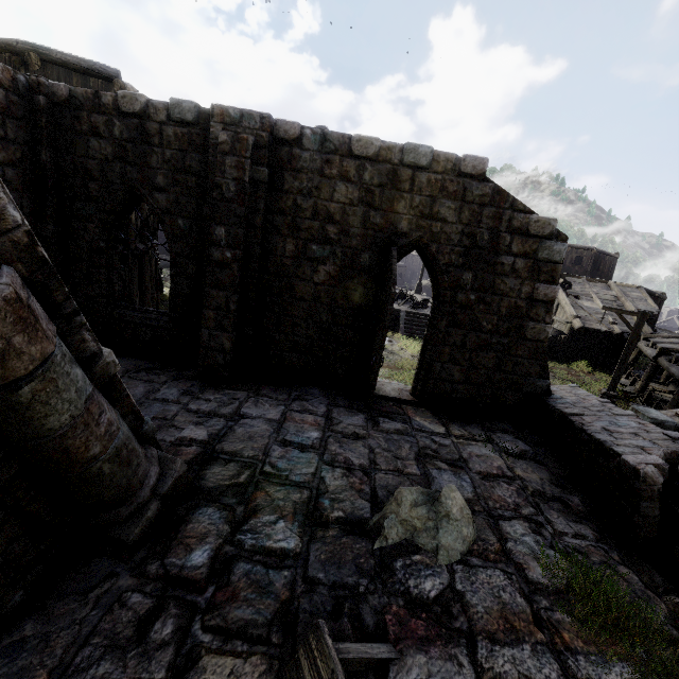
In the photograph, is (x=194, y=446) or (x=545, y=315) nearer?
(x=194, y=446)

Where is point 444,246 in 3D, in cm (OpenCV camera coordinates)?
(243, -216, 789)

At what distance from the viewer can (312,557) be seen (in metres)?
4.24

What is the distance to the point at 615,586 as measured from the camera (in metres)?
4.18

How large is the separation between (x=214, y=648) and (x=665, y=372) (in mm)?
27515

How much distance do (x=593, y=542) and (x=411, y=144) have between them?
7.98 m

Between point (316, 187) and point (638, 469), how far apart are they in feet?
25.3

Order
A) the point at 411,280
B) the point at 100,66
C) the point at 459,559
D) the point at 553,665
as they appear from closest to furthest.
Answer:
the point at 553,665 < the point at 459,559 < the point at 100,66 < the point at 411,280

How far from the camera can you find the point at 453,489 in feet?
17.2

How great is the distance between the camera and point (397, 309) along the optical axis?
23562 mm

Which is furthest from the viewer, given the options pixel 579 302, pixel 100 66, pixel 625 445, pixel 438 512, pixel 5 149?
pixel 579 302

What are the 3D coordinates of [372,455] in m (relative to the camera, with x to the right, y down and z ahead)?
(0.64, 2.22, 6.50)

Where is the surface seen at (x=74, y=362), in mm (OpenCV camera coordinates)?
(-2127, 183, 2729)

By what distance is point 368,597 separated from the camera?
12.7 ft

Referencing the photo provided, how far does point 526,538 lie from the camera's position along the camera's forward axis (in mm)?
5121

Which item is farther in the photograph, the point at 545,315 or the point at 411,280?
the point at 411,280

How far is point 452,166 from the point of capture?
741cm

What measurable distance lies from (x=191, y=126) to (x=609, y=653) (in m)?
10.9

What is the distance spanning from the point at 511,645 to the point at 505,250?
7079mm

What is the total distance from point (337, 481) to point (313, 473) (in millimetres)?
426

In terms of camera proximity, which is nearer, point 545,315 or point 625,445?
point 625,445

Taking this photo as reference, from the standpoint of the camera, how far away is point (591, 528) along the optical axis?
18.2ft

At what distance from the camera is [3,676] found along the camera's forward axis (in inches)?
109
